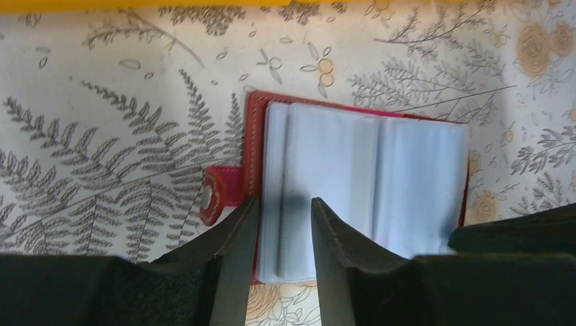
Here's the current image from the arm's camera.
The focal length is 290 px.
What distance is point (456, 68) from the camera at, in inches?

8.3 inches or so.

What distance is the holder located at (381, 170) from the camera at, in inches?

6.9 inches or so.

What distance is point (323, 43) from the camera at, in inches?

6.8 inches or so.

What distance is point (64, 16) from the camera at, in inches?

5.1 inches or so.

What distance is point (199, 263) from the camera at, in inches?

2.6 inches or so.

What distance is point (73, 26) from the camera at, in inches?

5.1 inches or so.

